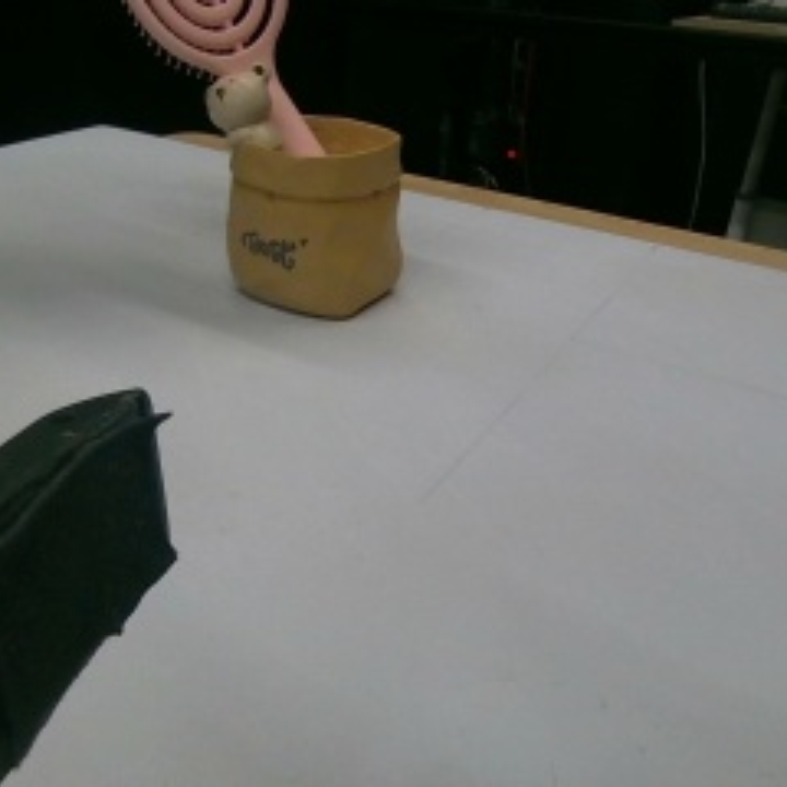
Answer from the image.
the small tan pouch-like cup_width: 7.8 cm.
